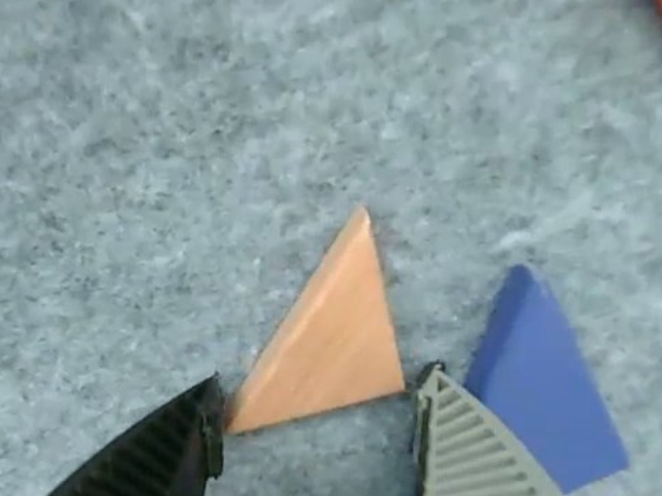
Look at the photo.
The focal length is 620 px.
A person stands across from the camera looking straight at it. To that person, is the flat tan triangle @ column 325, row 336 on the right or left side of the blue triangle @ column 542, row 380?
right
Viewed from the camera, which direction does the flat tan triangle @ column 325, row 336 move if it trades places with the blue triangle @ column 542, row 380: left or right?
right
